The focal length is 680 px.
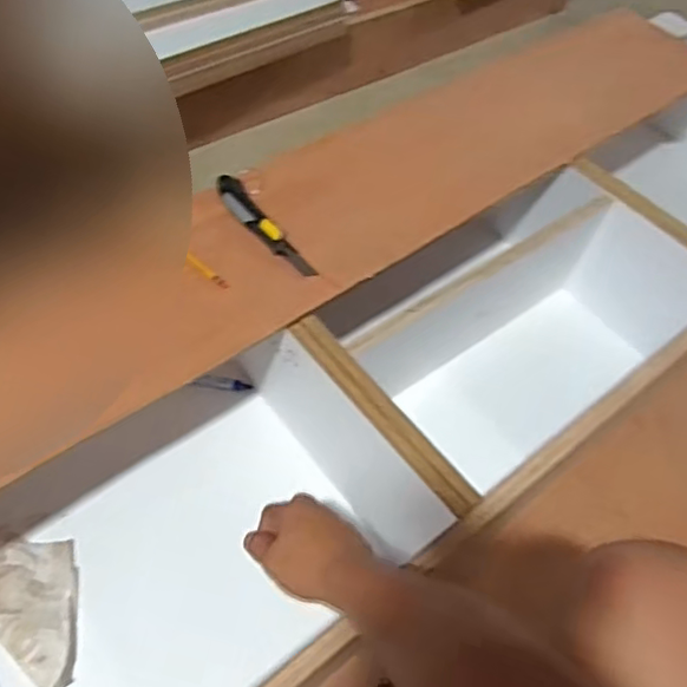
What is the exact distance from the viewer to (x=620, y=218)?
3.343 ft

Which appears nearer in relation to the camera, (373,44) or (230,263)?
(230,263)

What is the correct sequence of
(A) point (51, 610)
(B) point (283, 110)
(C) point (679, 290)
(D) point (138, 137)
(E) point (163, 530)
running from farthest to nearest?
(B) point (283, 110)
(D) point (138, 137)
(C) point (679, 290)
(E) point (163, 530)
(A) point (51, 610)

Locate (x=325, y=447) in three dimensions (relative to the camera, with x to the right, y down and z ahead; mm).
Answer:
(-29, 143, 968)

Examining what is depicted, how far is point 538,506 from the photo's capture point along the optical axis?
98.5 cm

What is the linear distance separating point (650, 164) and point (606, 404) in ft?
2.90

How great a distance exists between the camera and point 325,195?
90.8cm

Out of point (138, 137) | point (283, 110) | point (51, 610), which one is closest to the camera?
point (51, 610)

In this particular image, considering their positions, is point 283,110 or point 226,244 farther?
point 283,110

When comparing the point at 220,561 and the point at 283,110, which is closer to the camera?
the point at 220,561

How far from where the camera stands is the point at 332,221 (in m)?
0.89

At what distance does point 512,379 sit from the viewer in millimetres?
1091

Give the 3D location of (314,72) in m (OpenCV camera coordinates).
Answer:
(-0.065, -0.584, 1.423)

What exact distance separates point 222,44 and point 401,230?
57.1 centimetres

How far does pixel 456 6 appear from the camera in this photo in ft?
5.10

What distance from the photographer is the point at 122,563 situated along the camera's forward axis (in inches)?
33.29

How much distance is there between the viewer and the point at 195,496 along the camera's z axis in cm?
91.0

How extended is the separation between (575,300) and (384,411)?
1.502 feet

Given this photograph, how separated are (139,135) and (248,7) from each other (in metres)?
0.32

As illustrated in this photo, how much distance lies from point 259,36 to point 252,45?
0.02 meters

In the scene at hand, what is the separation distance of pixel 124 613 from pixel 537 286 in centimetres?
74.1

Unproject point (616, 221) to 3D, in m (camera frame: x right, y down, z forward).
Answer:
(0.393, -0.181, 1.020)

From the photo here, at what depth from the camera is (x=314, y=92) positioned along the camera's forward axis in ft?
4.78
